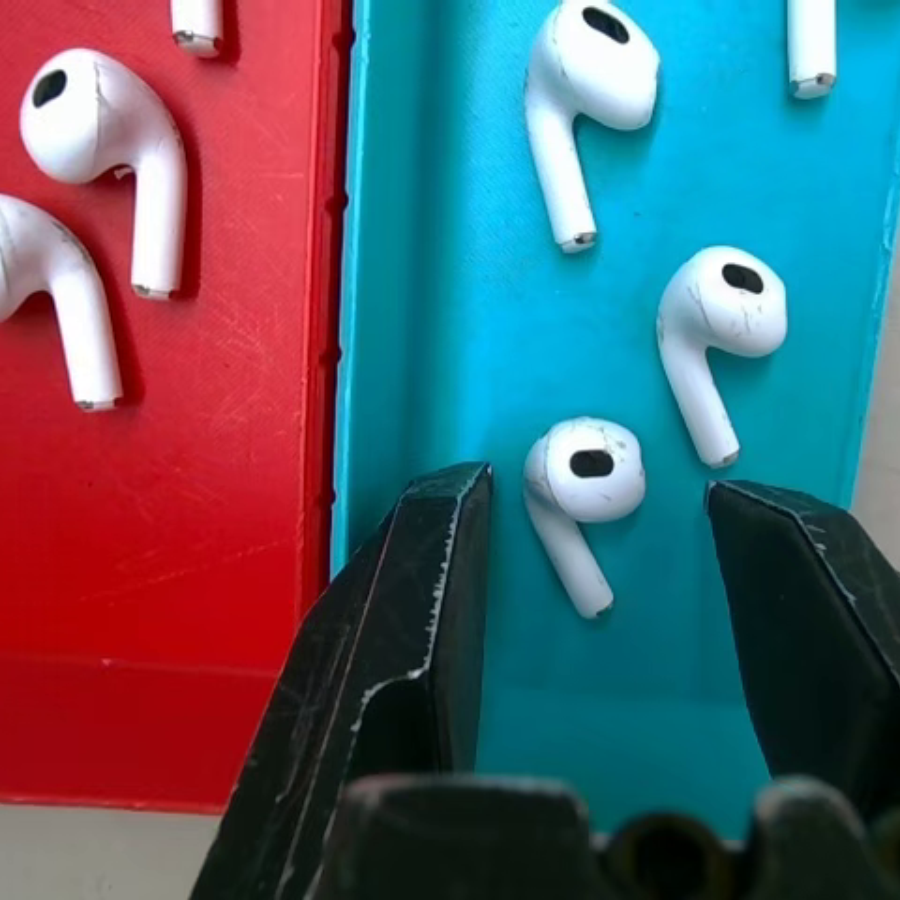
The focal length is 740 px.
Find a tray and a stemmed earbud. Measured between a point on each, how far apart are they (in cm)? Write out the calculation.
Tray: at (486, 336), depth ≈ 10.6 cm
Stemmed earbud: at (585, 477), depth ≈ 9.9 cm
Gap in the image plane ≈ 2.4 cm
Depth gap = 10.6 − 9.9 = 0.7 cm
Distance = √(gap in the image plane² + depth gap²) = √(2.4² + 0.7²) = 2.5 cm
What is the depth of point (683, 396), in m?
0.10
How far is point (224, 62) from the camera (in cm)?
10.0
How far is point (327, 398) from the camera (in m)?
0.10
